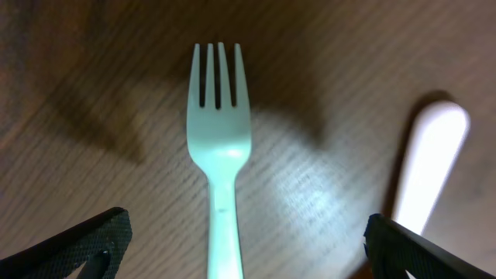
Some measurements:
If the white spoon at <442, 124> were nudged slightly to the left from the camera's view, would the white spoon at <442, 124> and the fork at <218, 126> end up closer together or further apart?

closer together

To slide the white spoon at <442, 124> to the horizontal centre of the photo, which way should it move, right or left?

left

